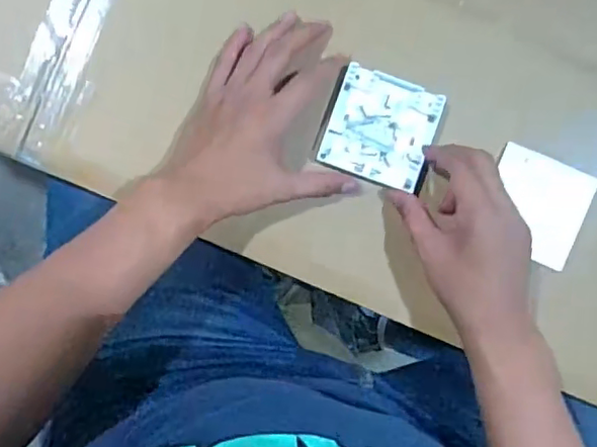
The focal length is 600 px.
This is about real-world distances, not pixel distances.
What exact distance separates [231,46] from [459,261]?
0.251 metres

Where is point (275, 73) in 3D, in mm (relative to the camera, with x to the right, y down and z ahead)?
(-18, -118, 472)

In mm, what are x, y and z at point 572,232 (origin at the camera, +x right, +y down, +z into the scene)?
(239, 7, 518)

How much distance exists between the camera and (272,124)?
47.1 centimetres

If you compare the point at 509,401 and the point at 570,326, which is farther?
the point at 570,326

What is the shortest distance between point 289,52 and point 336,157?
0.093 metres

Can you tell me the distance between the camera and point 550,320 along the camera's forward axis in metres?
0.541

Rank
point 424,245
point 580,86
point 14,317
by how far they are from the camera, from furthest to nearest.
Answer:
point 580,86 > point 424,245 > point 14,317

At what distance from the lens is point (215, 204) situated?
1.495 ft

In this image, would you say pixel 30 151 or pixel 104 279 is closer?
pixel 104 279

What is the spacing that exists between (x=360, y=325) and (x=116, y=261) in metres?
0.654

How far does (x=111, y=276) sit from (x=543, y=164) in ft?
1.229

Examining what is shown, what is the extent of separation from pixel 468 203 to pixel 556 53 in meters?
0.205

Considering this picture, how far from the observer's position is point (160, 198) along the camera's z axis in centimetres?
44.7

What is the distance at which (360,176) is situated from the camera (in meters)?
0.503

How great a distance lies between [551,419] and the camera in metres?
0.415

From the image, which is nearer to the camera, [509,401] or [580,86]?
[509,401]

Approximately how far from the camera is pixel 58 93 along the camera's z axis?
512 millimetres

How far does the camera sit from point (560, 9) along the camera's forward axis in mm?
529

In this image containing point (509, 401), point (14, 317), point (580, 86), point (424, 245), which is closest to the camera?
point (14, 317)

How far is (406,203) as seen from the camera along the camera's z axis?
486 mm

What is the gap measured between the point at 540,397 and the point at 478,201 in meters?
0.146

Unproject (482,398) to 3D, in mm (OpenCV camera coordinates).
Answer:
(134, 128, 434)
